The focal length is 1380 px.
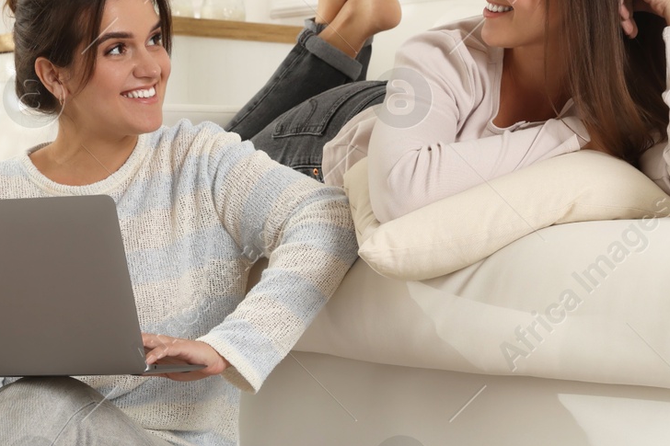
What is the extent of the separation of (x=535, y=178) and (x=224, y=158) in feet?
1.27

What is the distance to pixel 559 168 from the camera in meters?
1.47

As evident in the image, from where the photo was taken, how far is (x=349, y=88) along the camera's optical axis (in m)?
2.00

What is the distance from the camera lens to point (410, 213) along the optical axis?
1.51 m

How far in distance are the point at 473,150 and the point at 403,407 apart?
31 cm

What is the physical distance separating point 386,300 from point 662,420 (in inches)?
13.8

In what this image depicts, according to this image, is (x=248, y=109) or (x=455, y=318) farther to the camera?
(x=248, y=109)

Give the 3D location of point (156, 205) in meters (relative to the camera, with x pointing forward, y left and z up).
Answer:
(1.63, 0.21, 0.02)

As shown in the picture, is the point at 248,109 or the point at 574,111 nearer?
the point at 574,111

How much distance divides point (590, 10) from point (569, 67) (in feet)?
0.22

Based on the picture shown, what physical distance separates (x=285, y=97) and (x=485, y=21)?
525mm

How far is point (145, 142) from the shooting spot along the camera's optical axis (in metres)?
1.68

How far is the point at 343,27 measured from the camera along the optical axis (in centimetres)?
211

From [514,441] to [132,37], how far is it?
25.2 inches

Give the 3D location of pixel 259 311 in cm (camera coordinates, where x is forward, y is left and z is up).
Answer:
(149, 8, -10)

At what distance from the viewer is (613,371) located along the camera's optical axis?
1358 mm

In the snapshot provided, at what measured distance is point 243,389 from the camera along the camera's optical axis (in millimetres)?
1457

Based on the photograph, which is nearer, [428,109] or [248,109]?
[428,109]

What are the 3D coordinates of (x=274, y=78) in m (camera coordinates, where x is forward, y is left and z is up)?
(2.14, 0.09, 0.22)

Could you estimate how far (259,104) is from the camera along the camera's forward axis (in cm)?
212

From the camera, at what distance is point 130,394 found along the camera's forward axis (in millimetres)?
1578
